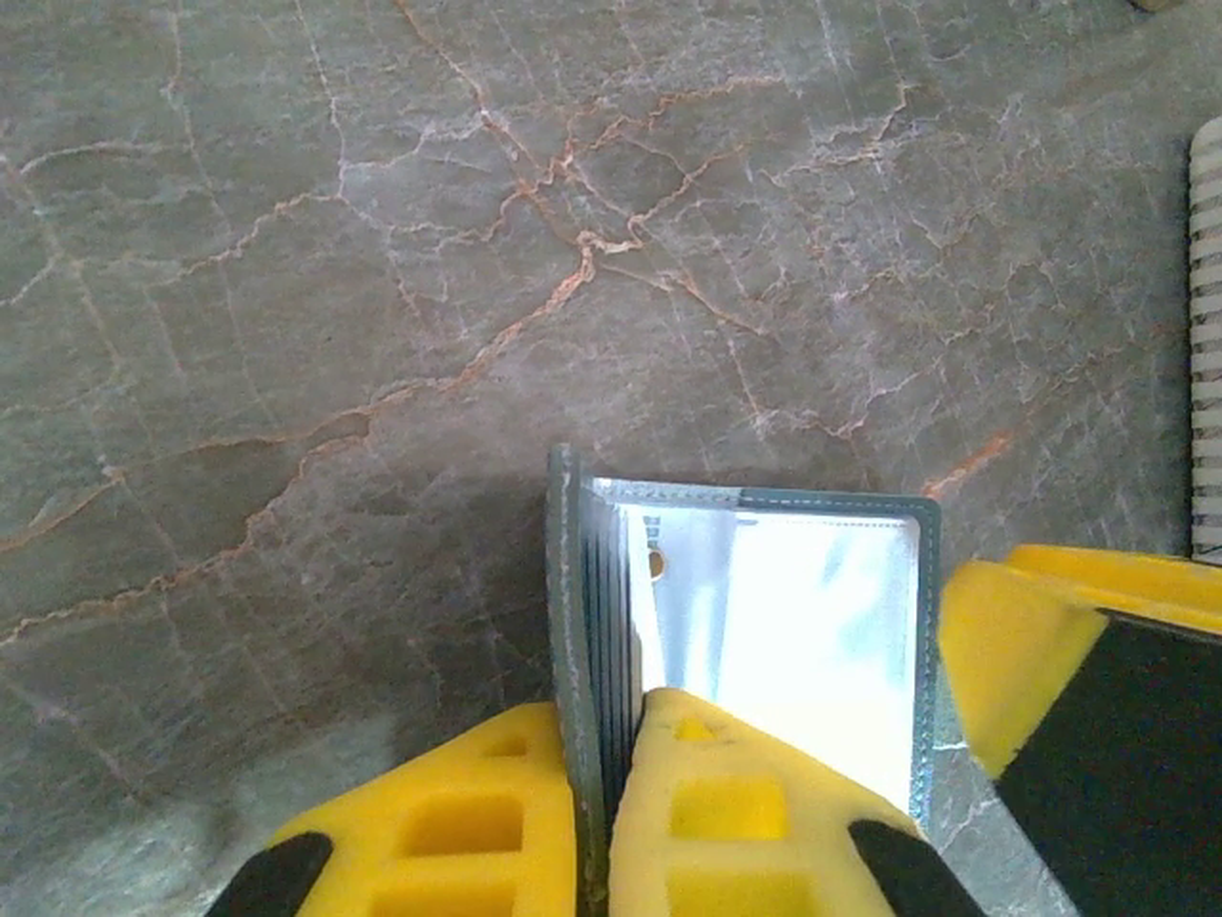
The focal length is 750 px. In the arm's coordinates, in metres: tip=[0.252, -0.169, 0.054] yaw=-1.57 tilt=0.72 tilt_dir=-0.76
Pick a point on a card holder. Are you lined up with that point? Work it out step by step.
Card holder: pixel (785, 610)
Going straight down, the gripper lands at: (480, 669)
Error right in the image ~ 0.067 m
Error up in the image ~ 0.006 m
Image right, in the arm's axes = (cos(yaw), sin(yaw)) = (cos(-1.57), sin(-1.57)) = (0.001, -1.000)
Image up, in the arm's axes = (-sin(yaw), cos(yaw)) = (1.000, 0.001)
Move = error right * image right + error up * image up = 0.067 * (0.001, -1.000) + 0.006 * (1.000, 0.001) = (0.006, -0.067) m
Goal = tip + move = (0.252, -0.169) + (0.006, -0.067) = (0.258, -0.236) m
Distance to move = sqrt(0.006**2 + (-0.067)**2) = 0.067 m
Lined up (within 0.02 m)? 0.067 >= 0.02, so no
